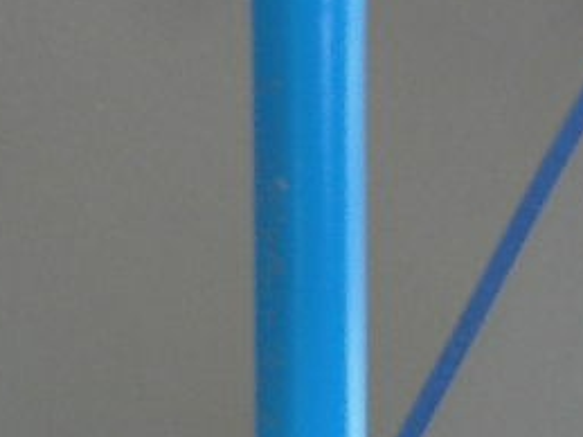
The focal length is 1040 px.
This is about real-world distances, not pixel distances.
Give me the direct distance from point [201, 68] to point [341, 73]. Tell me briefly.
Roughly 218mm.
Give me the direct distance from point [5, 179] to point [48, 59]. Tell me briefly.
Roughly 40mm.
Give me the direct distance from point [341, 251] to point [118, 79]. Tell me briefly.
Roughly 215mm.
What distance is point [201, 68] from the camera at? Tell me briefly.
The depth is 335mm.
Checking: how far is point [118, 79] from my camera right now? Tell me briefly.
326mm, roughly.
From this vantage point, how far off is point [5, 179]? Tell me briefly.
Its depth is about 320mm.
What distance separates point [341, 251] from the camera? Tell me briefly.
Estimated at 125mm.
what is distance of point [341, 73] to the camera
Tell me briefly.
Point [341, 73] sits about 122mm away.
